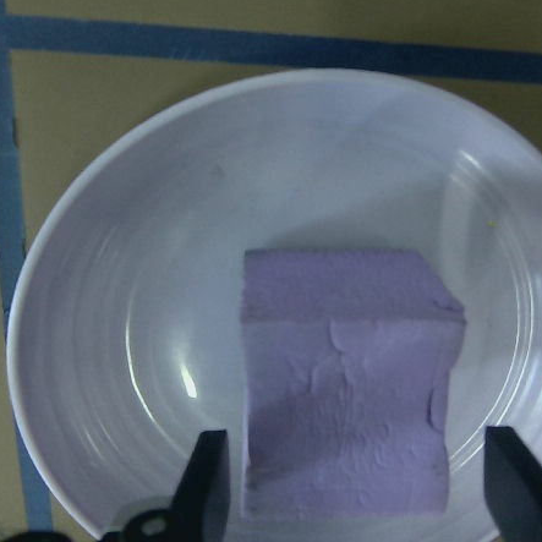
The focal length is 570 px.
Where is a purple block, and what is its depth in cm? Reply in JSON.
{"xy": [352, 333], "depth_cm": 14.4}
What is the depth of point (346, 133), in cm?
18.2
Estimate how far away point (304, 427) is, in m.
0.150
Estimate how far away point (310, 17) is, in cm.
17.7
